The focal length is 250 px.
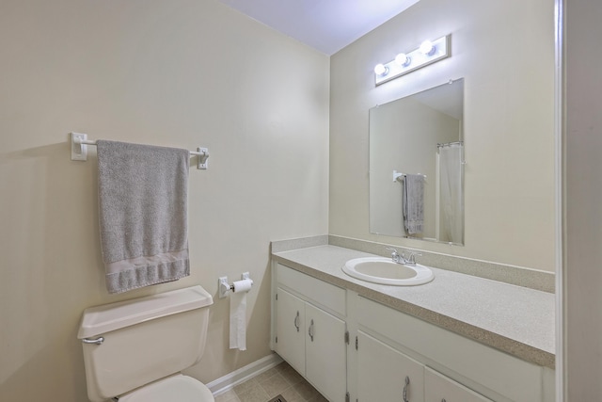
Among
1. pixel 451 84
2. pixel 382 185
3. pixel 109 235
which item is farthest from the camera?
pixel 382 185

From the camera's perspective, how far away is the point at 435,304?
100 cm

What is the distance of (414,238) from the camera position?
1.65 m

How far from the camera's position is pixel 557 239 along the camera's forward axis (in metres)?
0.37

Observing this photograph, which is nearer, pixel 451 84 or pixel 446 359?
pixel 446 359

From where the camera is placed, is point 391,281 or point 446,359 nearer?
point 446,359

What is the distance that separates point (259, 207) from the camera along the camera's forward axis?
1.81m

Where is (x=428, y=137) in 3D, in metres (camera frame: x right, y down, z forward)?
(0.82, -0.40, 1.60)

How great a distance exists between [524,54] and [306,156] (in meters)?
1.39

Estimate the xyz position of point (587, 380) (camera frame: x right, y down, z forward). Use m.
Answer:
(0.39, 0.25, 0.34)

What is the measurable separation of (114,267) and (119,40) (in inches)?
45.4

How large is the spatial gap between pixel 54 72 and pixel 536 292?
2428mm

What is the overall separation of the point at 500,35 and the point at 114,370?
243cm

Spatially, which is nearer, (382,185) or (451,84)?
(451,84)

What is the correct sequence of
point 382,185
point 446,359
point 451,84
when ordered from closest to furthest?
point 446,359, point 451,84, point 382,185

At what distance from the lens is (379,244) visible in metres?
1.81

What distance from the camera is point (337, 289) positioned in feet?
4.51

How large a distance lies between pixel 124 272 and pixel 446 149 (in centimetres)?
186

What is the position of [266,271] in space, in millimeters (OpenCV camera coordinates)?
(-256, 526, 1862)

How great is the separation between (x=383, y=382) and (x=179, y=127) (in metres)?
1.71

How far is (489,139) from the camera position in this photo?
1.32 m

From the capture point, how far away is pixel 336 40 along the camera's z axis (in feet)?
6.52

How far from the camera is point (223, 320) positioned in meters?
1.64
